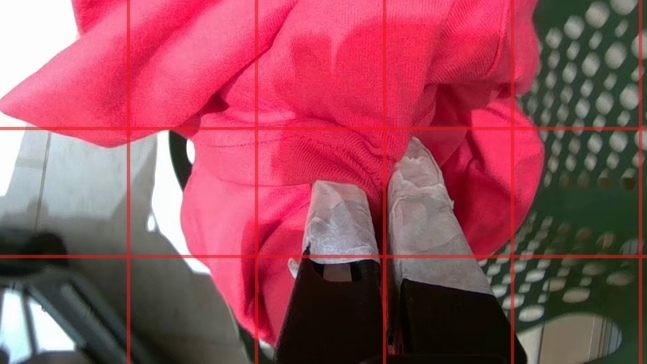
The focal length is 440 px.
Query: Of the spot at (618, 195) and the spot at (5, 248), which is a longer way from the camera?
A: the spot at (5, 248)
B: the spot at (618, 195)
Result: A
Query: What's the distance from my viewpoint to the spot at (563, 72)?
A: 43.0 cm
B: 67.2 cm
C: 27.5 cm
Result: A
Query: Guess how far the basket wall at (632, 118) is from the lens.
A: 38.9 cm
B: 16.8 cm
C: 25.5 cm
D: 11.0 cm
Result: A
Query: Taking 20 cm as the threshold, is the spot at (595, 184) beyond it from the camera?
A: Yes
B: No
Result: A
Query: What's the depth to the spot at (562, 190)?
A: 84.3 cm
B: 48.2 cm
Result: B
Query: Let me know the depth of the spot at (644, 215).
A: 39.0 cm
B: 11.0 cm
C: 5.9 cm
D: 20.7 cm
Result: A
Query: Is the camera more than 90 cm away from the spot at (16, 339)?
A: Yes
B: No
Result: B
